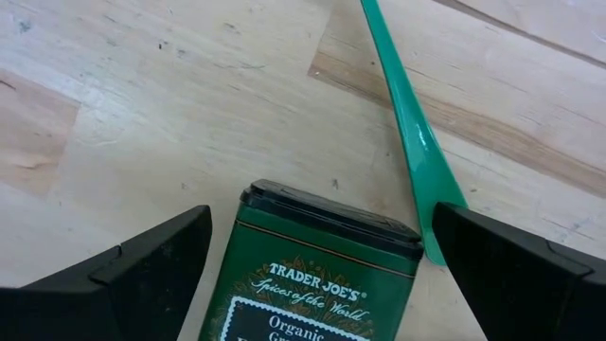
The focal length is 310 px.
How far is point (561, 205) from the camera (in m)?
0.116
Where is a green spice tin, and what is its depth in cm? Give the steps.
Pixel: (317, 278)
Opposite edges: (224, 257), (403, 310)
Size in the image = √((403 - 224)² + (310 - 257)²) = 187 px
Physical size ≈ 5.4 cm
Depth = focal length × physical size / size in the image = 310 × 5.4 / 187 = 9.0 cm
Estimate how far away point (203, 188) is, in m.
0.123
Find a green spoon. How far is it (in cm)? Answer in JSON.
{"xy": [415, 142], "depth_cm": 11.5}
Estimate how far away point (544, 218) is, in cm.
11.6
